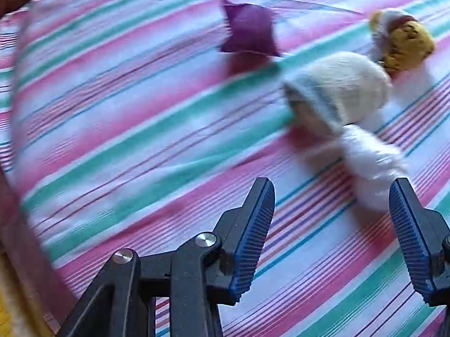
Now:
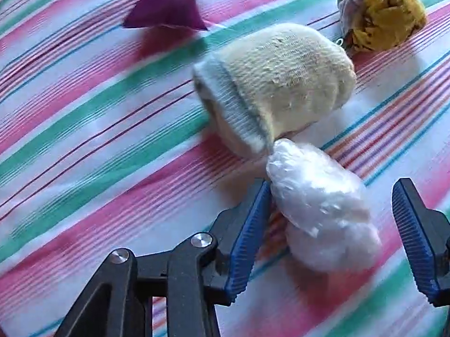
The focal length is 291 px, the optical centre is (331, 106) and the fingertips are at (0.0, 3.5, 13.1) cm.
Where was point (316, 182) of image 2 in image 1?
[374, 148]
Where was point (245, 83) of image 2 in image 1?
[326, 88]
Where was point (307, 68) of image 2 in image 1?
[363, 80]
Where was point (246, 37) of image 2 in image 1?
[319, 61]
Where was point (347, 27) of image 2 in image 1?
[381, 54]
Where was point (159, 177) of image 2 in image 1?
[257, 157]
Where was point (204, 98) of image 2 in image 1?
[292, 100]
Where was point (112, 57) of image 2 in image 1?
[205, 73]
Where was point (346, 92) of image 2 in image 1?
[386, 96]
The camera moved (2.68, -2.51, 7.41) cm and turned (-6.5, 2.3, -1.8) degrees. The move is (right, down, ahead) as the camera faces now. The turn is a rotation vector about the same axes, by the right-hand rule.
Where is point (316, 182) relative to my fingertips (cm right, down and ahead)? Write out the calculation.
Match in image 1: (374, 148)
Lens distortion: small
Corrected for the turn = (374, 148) rotated by (6.5, -2.3, 1.8) degrees = (361, 116)
Shift in y = 116 - 182 = -66 px
Pixels from centre = 116 - 106 = 10 px
Depth = (focal length * move down - pixels from centre * move ahead) / shift = (291 * (-2.51) - 10 * 7.41) / (-66) = (-730.41 - 74.1) / (-66) = -804.51 / (-66) = 12.2 cm
Right of the camera = (x - centre x) * depth / focal length = (316 - 331) * 12.2 / 291 = -0.6 cm
Down from the camera = (y - centre y) * depth / focal length = (182 - 106) * 12.2 / 291 = 3.2 cm
Offset = (right, down, depth) - fingertips = (-0.6, 3.2, 12.2) - (0.0, 3.5, 13.1) = (-0.6, -0.3, -0.9) cm
Is that point where the fingertips would close? yes
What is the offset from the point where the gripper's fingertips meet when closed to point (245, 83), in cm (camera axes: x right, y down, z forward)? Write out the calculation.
Match in image 1: (326, 88)
Lens distortion: small
Corrected for the turn = (326, 88) rotated by (6.5, -2.3, 1.8) degrees = (315, 54)
Shift in x = 315 - 245 = 70 px
Pixels from centre = 315 - 331 = -16 px
Depth = (focal length * move right - pixels from centre * move ahead) / shift = (291 * 2.68 - (-16) * 7.41) / 70 = (779.88 - (-118.56)) / 70 = 898.44 / 70 = 12.8 cm
Right of the camera = (x - centre x) * depth / focal length = (245 - 331) * 12.8 / 291 = -3.8 cm
Down from the camera = (y - centre y) * depth / focal length = (83 - 106) * 12.8 / 291 = -1.0 cm
Offset = (right, down, depth) - fingertips = (-3.8, -1.0, 12.8) - (0.0, 3.5, 13.1) = (-3.8, -4.5, -0.3) cm
Is that point where the fingertips would close? no
